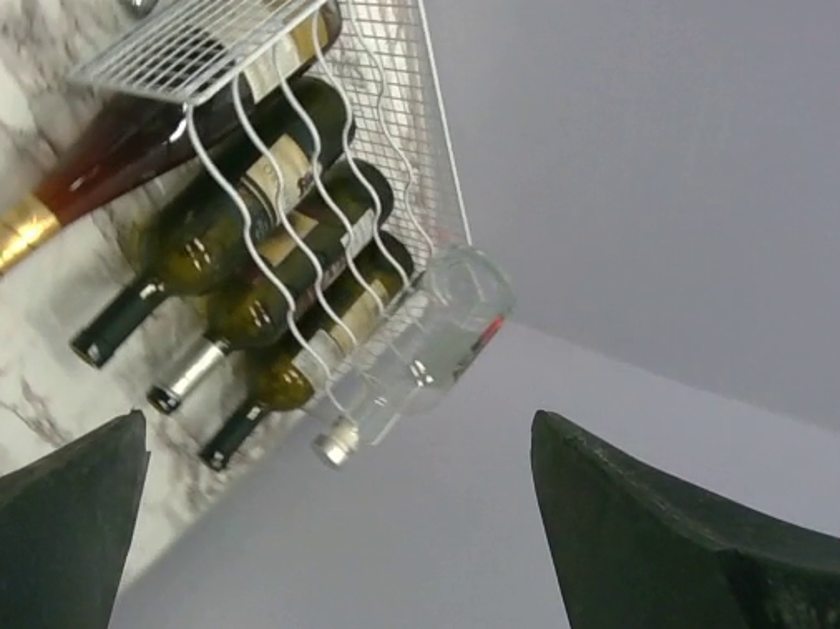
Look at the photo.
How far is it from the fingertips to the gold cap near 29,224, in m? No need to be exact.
Around 0.34 meters.

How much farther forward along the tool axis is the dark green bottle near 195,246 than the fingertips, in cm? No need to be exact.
Around 28 centimeters.

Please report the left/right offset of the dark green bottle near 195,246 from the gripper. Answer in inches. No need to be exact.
Left: 5 inches.

